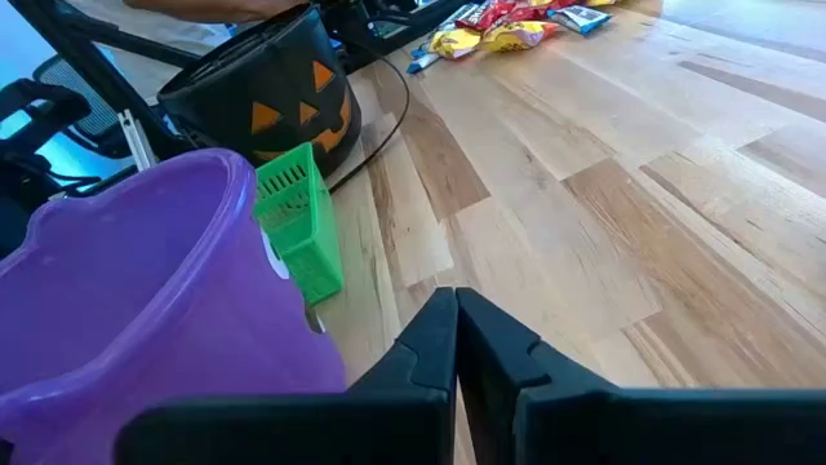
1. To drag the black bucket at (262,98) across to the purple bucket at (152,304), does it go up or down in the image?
down
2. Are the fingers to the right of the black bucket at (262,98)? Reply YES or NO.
YES
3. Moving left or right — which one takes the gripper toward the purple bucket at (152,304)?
left
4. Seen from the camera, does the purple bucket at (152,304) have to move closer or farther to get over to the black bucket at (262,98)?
farther
